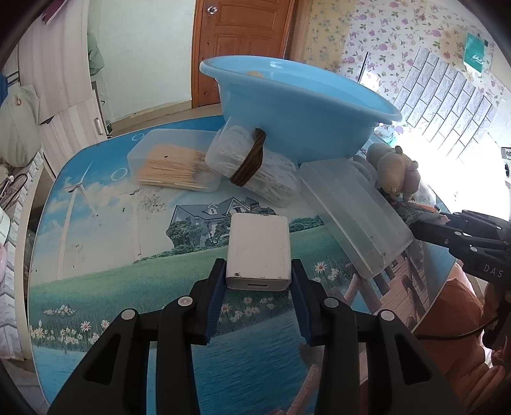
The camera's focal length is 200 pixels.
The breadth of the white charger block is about 3.7 centimeters.
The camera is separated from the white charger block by 11.6 centimeters.
